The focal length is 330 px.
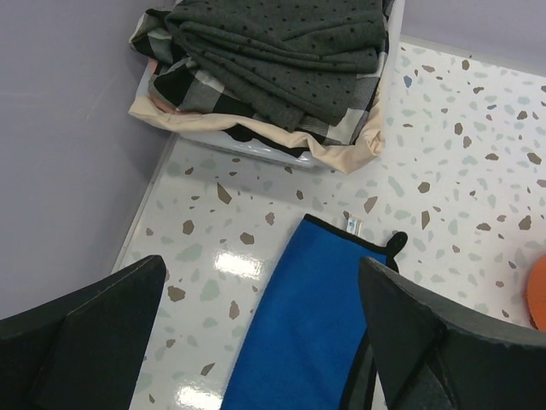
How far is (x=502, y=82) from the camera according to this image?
50.7 cm

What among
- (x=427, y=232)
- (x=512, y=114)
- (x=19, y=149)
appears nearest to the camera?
(x=19, y=149)

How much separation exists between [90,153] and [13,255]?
11.7cm

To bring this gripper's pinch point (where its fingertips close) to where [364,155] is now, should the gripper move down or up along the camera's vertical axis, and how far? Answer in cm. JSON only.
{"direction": "up", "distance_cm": 7.1}

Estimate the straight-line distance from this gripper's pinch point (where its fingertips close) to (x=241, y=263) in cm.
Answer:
26.5

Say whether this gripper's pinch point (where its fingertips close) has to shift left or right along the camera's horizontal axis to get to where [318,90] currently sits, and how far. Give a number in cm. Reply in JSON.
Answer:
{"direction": "right", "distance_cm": 4.8}

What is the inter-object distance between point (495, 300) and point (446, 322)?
1.338ft

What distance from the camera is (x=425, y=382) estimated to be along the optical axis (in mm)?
83

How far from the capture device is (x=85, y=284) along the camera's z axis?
15.33 inches

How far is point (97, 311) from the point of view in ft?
0.299

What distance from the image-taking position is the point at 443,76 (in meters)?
0.506

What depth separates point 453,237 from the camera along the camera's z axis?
0.427m

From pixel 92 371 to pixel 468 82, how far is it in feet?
1.928

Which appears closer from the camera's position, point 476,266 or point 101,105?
point 101,105

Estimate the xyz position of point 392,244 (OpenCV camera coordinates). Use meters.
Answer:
(0.140, 0.046, 0.409)

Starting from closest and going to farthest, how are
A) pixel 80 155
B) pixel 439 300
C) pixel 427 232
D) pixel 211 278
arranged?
1. pixel 439 300
2. pixel 80 155
3. pixel 211 278
4. pixel 427 232

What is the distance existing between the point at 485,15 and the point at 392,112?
0.670 ft

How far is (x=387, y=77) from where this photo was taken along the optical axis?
0.369m

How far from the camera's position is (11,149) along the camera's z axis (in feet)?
0.821

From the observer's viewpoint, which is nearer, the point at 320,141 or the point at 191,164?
the point at 320,141

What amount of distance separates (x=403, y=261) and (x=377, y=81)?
218 mm

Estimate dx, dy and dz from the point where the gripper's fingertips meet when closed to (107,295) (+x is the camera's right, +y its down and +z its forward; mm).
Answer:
(-42, 1, -51)

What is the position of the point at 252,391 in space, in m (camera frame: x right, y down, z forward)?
(-0.027, 0.198, 0.355)

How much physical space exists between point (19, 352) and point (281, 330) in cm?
33.5

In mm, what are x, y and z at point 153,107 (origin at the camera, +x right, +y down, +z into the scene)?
(-125, -101, 331)

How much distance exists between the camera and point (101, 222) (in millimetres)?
386

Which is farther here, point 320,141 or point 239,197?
point 239,197
